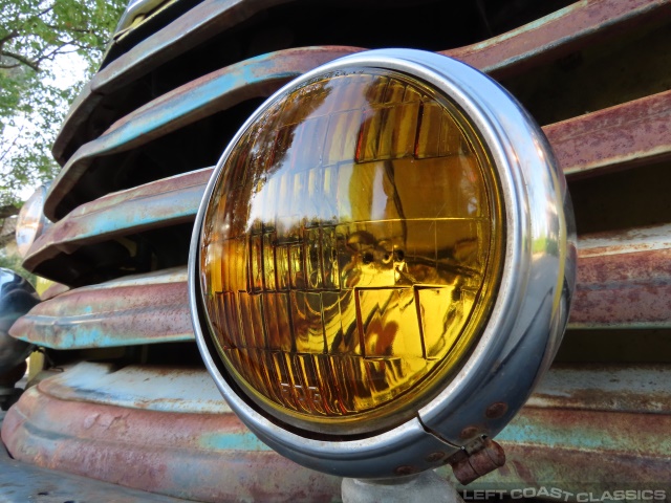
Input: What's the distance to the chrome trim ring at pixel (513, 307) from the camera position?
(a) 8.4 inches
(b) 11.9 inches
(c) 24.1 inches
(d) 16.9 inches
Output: (b) 11.9 inches
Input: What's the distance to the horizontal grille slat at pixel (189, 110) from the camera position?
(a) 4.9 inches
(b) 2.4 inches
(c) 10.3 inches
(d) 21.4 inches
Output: (d) 21.4 inches
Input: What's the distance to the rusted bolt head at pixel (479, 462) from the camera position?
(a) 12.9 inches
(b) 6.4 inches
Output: (a) 12.9 inches
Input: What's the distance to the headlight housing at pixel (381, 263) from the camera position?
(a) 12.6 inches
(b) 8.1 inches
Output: (a) 12.6 inches
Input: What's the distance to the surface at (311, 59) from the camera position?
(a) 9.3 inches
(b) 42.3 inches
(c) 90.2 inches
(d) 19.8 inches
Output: (d) 19.8 inches
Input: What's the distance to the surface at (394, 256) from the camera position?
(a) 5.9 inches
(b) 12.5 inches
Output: (b) 12.5 inches
